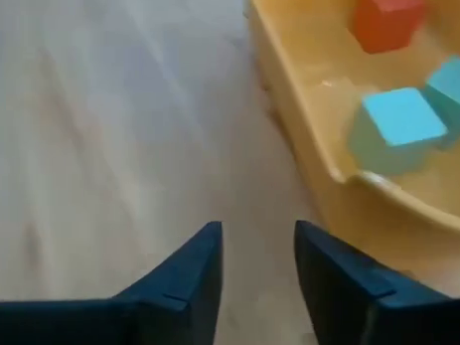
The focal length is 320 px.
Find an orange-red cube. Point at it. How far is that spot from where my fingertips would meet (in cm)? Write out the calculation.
Where the fingertips would meet: at (265, 234), depth ≈ 10.9 cm
Orange-red cube: at (385, 22), depth ≈ 20.2 cm
Forward = object depth − fingertip depth = 20.2 − 10.9 = 9.3 cm
Right of the fingertips ≈ 8.5 cm
Down from the fingertips ≈ -11.7 cm
Distance = √(forward² + right² + down²) = √(9.3² + 8.5² + (-11.7)²) = 17.2 cm
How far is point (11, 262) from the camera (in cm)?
15.1
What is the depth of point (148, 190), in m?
0.169
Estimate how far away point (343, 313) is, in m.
0.070
